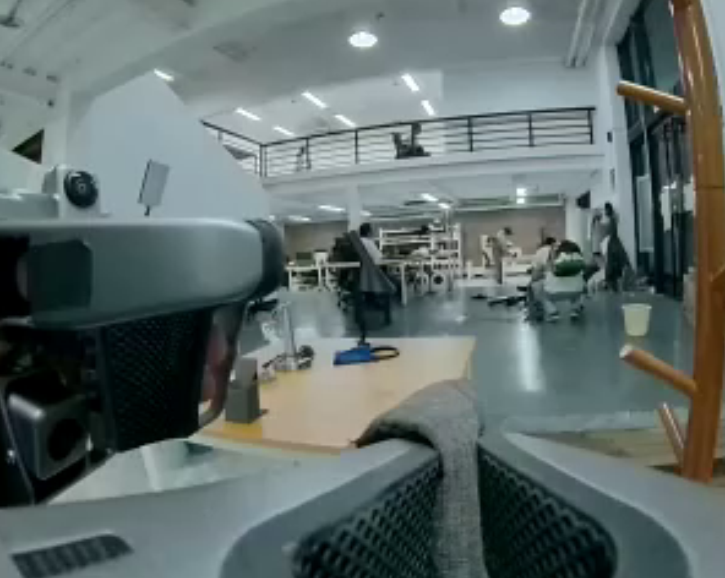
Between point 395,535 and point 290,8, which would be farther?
point 290,8

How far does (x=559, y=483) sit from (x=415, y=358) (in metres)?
1.42

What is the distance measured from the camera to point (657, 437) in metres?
1.40

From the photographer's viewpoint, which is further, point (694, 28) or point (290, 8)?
point (290, 8)

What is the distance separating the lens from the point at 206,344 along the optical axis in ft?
0.46

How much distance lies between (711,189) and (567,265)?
3.62m

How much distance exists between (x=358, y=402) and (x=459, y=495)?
102.9 cm

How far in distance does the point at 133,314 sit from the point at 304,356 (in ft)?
4.90

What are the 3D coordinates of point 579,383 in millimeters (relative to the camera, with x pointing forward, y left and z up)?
(2062, -1350, -638)

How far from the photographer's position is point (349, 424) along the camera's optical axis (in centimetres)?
94.6

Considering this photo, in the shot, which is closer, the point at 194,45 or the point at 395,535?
the point at 395,535

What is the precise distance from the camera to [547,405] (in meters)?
1.92

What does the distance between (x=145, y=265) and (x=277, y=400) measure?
44.83 inches

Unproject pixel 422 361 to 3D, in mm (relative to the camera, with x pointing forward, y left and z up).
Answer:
(1410, -222, -280)

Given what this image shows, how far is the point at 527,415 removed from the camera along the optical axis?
1.86 metres

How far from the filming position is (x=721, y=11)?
151.3cm

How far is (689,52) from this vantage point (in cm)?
21.2

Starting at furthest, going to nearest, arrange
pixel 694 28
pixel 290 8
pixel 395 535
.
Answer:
pixel 290 8 > pixel 694 28 > pixel 395 535

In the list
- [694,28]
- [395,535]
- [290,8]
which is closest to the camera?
[395,535]

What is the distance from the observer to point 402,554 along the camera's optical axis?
0.290ft

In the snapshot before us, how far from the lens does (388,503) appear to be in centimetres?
8.3

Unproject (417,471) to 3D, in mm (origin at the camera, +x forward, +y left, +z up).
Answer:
(93, -13, -48)

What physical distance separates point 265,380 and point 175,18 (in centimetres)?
242.2
